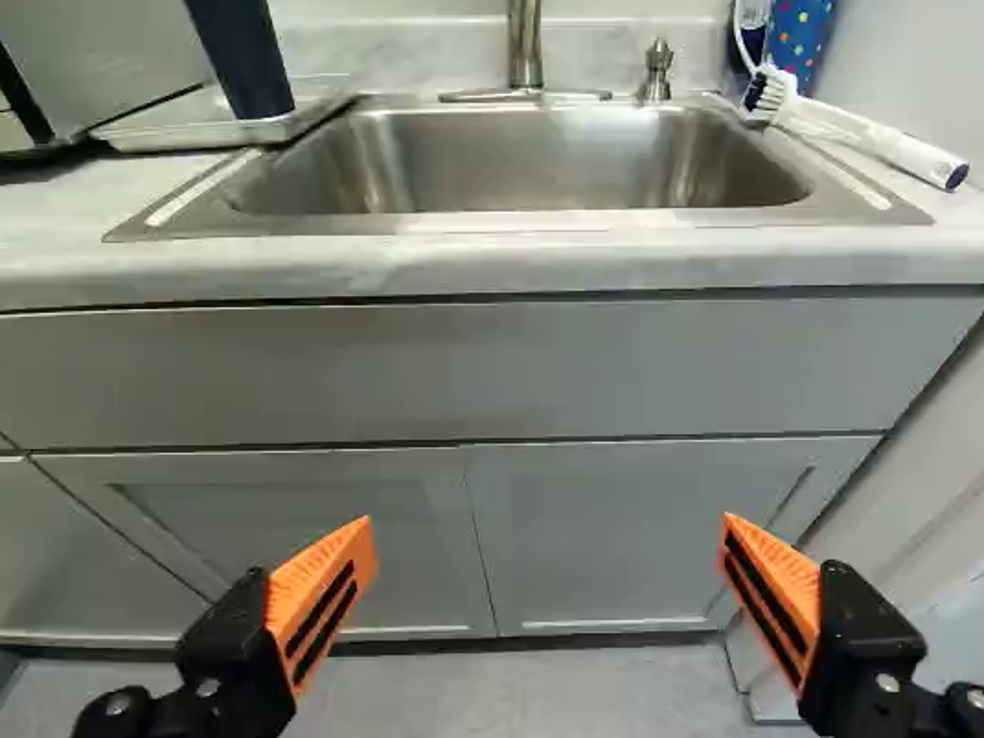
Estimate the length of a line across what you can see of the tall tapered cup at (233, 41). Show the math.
True size ≈ 7.8 cm
Opposite edges: (204, 51), (272, 28)
Size in the image = √((272 − 204)² + (51 − 28)²) = 72 px
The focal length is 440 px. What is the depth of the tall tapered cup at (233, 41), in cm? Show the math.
Distance = focal length × true size / size in the image = 440 × 7.8 / 72 = 47.7 cm
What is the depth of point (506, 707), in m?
0.867
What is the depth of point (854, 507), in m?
0.533
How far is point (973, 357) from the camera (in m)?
0.382
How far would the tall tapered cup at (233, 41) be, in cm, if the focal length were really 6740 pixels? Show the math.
Distance = focal length × true size / size in the image = 6740 × 7.8 / 72 = 730.2 cm
